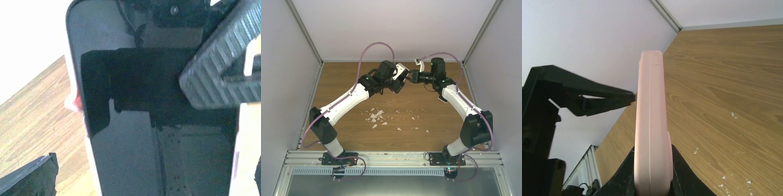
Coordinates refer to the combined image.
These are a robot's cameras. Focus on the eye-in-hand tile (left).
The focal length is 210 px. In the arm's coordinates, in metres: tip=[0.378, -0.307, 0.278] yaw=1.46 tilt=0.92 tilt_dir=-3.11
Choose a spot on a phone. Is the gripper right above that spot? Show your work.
Phone: at (132, 170)
Where the gripper would land: (157, 169)
Offset right in the image ≈ -0.012 m
Offset up in the image ≈ 0.000 m
Image right, in the arm's axes = (cos(yaw), sin(yaw)) = (cos(1.46), sin(1.46)) = (0.111, 0.994)
Image up, in the arm's axes = (-sin(yaw), cos(yaw)) = (-0.994, 0.111)
Move = offset right × image right + offset up × image up = -0.012 × (0.111, 0.994) + 0.000 × (-0.994, 0.111) = (-0.001, -0.012) m
Goal = tip + move = (0.378, -0.307) + (-0.001, -0.012) = (0.377, -0.319) m
Distance to move = √((-0.001)² + (-0.012)²) = 0.012 m
Lined up (within 0.02 m)? 0.012 < 0.02, so yes
